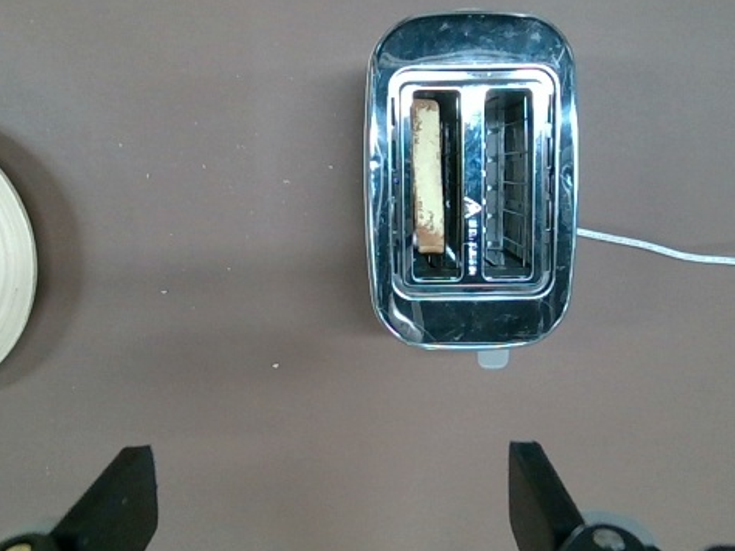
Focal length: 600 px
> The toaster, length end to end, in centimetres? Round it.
24
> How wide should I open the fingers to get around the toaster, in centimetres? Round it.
15
